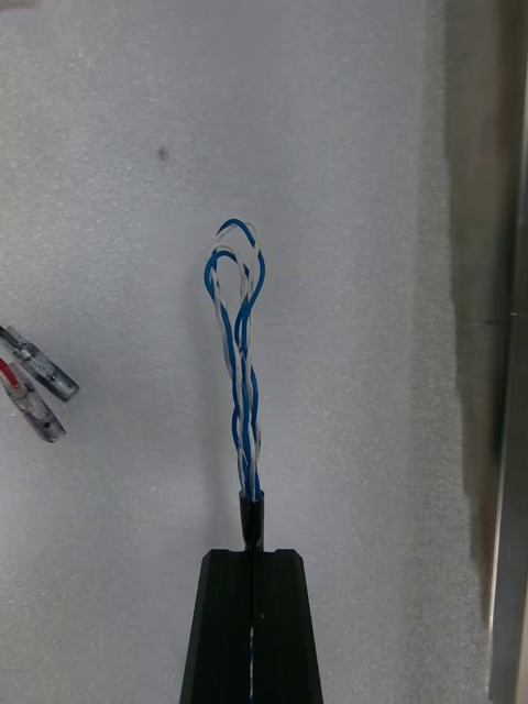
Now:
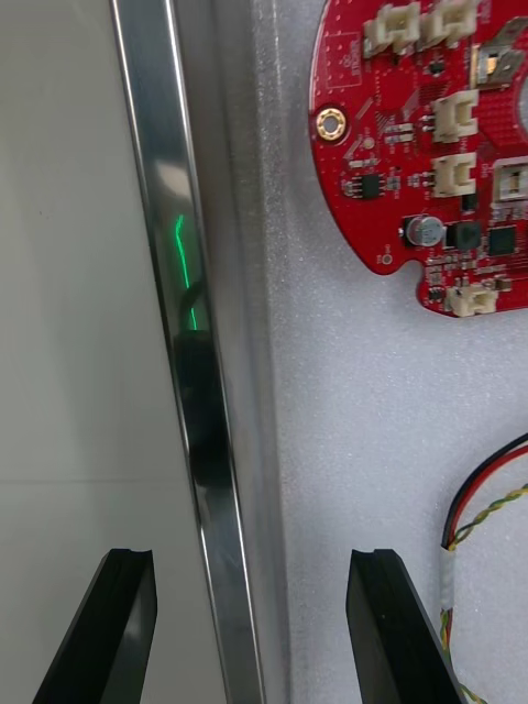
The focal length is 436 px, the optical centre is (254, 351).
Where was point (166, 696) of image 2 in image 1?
out of view
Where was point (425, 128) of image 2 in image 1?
out of view
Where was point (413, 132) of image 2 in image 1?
out of view
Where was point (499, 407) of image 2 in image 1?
out of view
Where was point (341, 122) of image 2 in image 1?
out of view
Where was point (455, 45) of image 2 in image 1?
out of view
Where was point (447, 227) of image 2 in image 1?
out of view
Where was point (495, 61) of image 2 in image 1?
out of view
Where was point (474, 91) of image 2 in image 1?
out of view
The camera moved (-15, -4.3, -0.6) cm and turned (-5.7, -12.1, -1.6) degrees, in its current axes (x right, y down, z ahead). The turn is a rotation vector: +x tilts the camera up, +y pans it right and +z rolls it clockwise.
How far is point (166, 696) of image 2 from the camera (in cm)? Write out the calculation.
Match in image 1: out of view, so can't triangulate
Estimated depth ≈ 17.7 cm
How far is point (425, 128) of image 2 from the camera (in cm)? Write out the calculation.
Match in image 1: out of view, so can't triangulate
Estimated depth ≈ 8.9 cm
